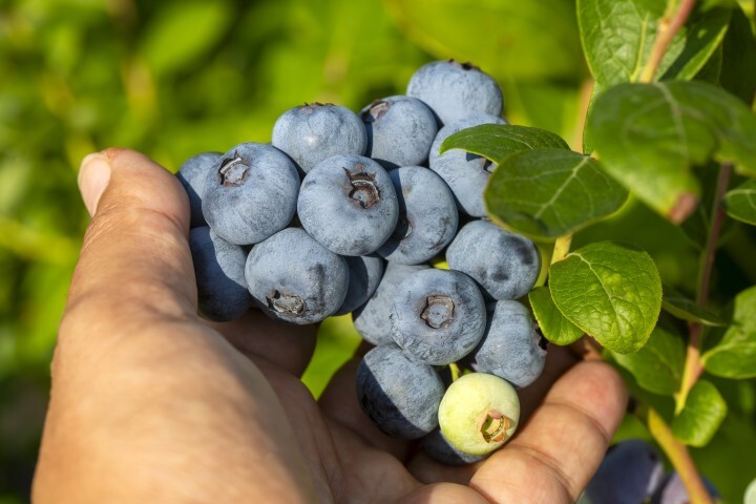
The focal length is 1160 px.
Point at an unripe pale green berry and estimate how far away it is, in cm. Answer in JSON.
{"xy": [479, 413], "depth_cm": 20.5}
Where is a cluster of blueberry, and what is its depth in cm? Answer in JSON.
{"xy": [380, 253], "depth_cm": 21.6}
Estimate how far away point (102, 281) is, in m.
0.20
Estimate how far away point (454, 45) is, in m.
0.28
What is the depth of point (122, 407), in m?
0.19
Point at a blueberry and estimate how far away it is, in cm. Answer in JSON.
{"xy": [296, 277], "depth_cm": 20.3}
